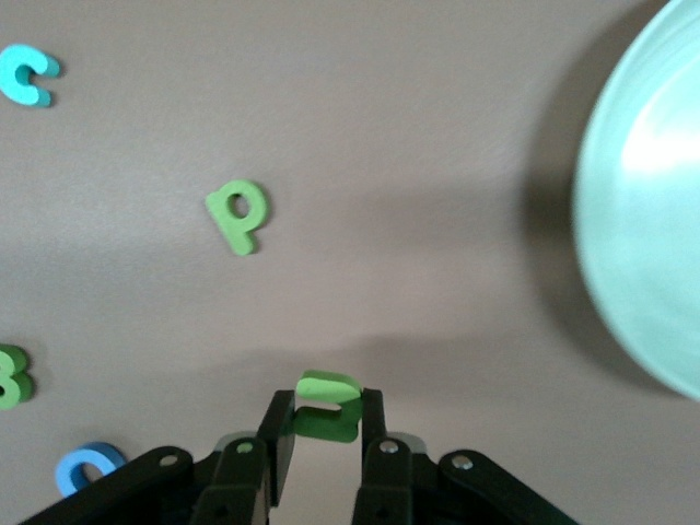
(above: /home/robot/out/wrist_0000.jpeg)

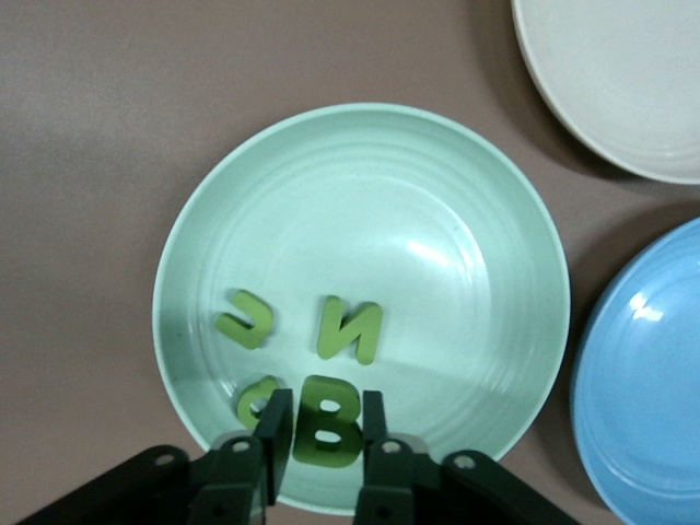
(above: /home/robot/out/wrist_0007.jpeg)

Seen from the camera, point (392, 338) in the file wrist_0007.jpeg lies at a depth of 22.4 centimeters.
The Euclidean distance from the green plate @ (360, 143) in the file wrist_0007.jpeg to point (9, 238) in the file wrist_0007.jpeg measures 17.4 centimeters.
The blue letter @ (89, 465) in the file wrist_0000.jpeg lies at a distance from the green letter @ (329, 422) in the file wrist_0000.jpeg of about 15.4 centimeters.
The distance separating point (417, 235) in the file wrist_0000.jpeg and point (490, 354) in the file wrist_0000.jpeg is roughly 7.0 centimeters.
